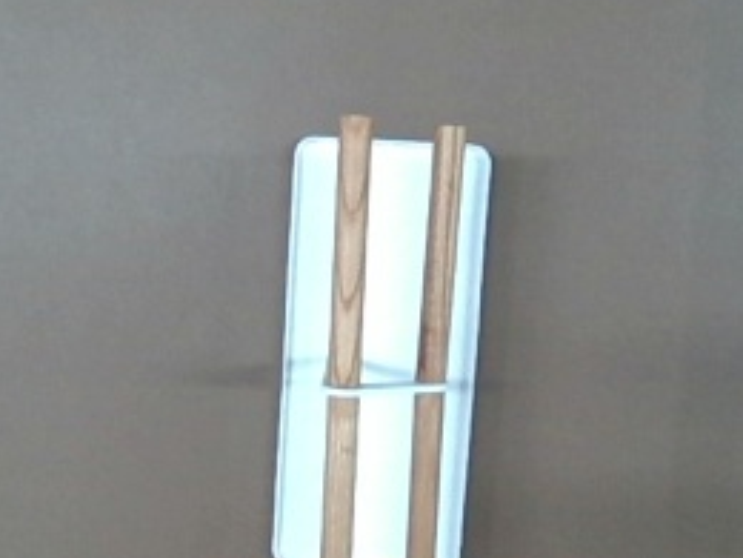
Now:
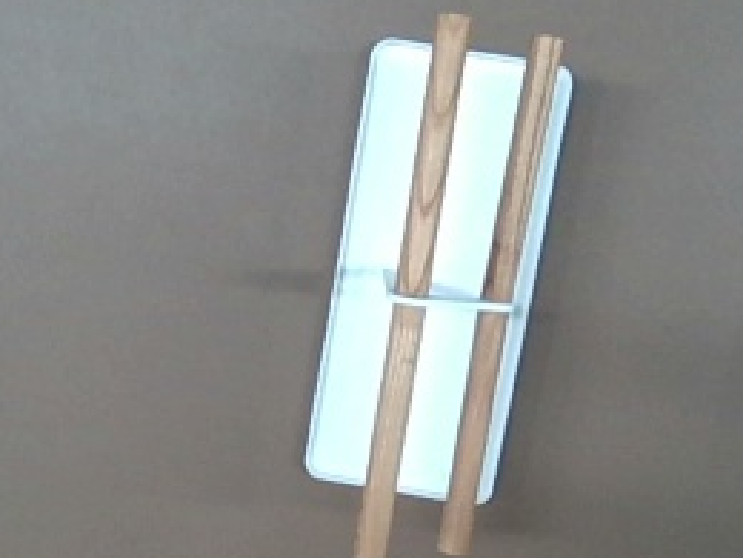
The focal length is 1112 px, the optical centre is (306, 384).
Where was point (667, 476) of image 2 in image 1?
[629, 531]
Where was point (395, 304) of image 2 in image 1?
[330, 396]
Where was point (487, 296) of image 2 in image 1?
[421, 378]
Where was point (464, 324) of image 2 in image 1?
[402, 407]
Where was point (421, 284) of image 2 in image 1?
[352, 375]
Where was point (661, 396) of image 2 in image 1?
[614, 453]
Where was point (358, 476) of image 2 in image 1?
out of view
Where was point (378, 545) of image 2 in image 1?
out of view
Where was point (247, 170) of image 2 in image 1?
[187, 274]
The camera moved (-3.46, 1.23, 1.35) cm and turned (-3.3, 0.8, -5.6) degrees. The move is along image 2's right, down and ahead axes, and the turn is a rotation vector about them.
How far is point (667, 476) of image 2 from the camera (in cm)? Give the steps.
Same point in image 1: (629, 531)
Lens distortion: small
With the camera's turn undone = (629, 531) rotated by (3.3, -0.8, 5.6) degrees = (598, 496)
Parallax in x = 598 − 667 = -69 px
Pixels from centre = 598 − 306 = 292 px
Depth = (focal length × move right − pixels from centre × move ahead) / parallax = (1112 × (-3.46) − 292 × 1.35) / (-69) = (-3847.52 − 394.2) / (-69) = -4241.72 / (-69) = 61.5 cm
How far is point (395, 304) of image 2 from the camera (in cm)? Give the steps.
Same point in image 1: (330, 396)
Lens distortion: small
With the camera's turn undone = (330, 396) rotated by (3.3, -0.8, 5.6) degrees = (316, 334)
Parallax in x = 316 − 395 = -79 px
Pixels from centre = 316 − 306 = 10 px
Depth = (focal length × move right − pixels from centre × move ahead) / parallax = (1112 × (-3.46) − 10 × 1.35) / (-79) = (-3847.52 − 13.5) / (-79) = -3861.02 / (-79) = 48.9 cm
